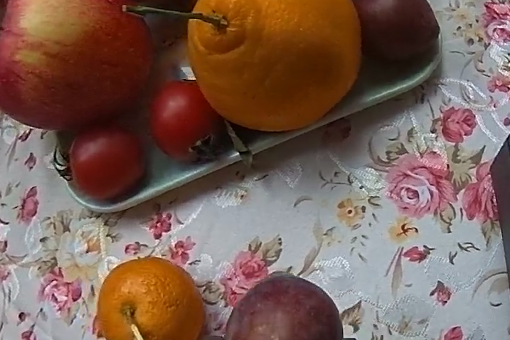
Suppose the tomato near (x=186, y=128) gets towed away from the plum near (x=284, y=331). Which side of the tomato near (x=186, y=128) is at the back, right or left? right
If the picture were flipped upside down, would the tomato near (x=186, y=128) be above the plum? no
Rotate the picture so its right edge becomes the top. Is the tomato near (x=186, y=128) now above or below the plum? below
